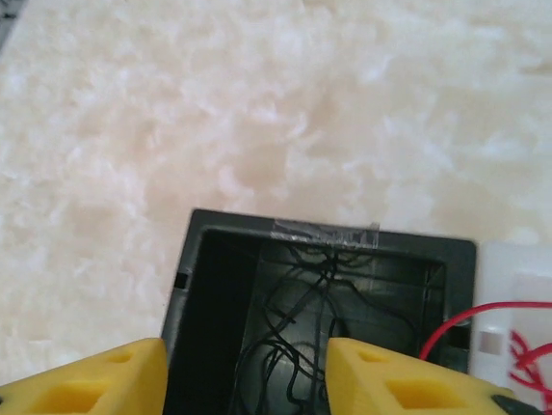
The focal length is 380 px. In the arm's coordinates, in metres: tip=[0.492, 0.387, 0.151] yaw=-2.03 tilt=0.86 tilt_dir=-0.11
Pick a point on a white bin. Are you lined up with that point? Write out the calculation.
White bin: at (504, 267)
Where the gripper would land if lowered straight down: (335, 351)
Error right in the picture ≈ 0.073 m
Error up in the picture ≈ 0.027 m
Picture right, in the arm's axes = (cos(yaw), sin(yaw)) = (cos(-2.03), sin(-2.03)) = (-0.443, -0.896)
Picture up, in the arm's axes = (-sin(yaw), cos(yaw)) = (0.896, -0.443)
Move = error right × picture right + error up × picture up = 0.073 × (-0.443, -0.896) + 0.027 × (0.896, -0.443) = (-0.008, -0.077) m
New position = tip + move = (0.492, 0.387) + (-0.008, -0.077) = (0.484, 0.310) m
Distance to move = √((-0.008)² + (-0.077)²) = 0.077 m
Lined up (within 0.02 m)? 0.077 ≥ 0.02, so no
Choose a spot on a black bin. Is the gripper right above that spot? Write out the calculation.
Black bin: at (224, 231)
Where the gripper would land if lowered straight down: (335, 351)
Error right in the picture ≈ -0.032 m
Error up in the picture ≈ 0.052 m
Picture right, in the arm's axes = (cos(yaw), sin(yaw)) = (cos(-2.03), sin(-2.03)) = (-0.443, -0.896)
Picture up, in the arm's axes = (-sin(yaw), cos(yaw)) = (0.896, -0.443)
Move = error right × picture right + error up × picture up = -0.032 × (-0.443, -0.896) + 0.052 × (0.896, -0.443) = (0.061, 0.006) m
New position = tip + move = (0.492, 0.387) + (0.061, 0.006) = (0.553, 0.393) m
Distance to move = √(0.061² + 0.006²) = 0.061 m
Lined up (within 0.02 m)? 0.061 ≥ 0.02, so no
